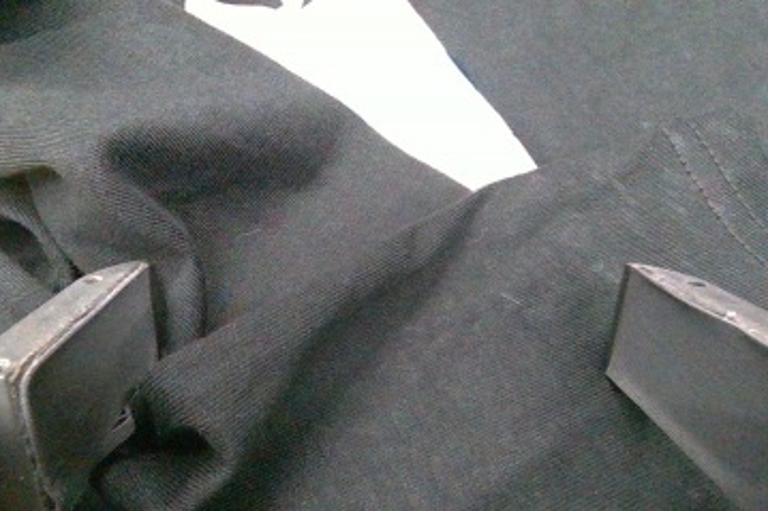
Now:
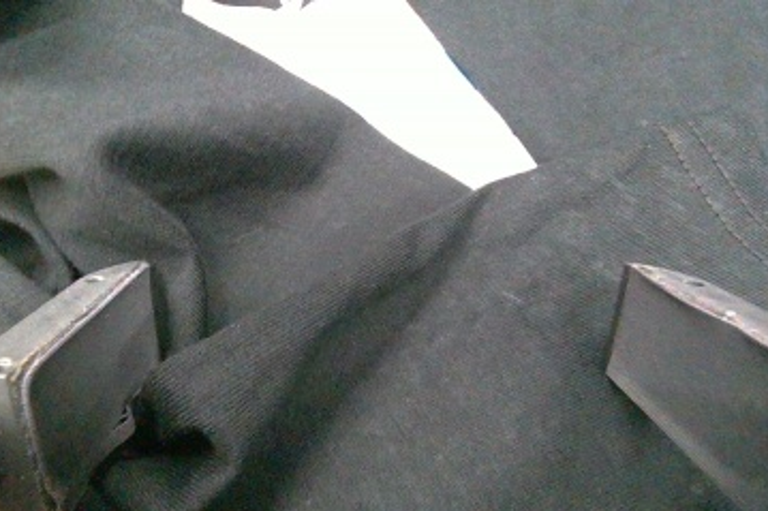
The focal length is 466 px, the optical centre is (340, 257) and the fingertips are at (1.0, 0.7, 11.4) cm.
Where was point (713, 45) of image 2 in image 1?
[717, 47]
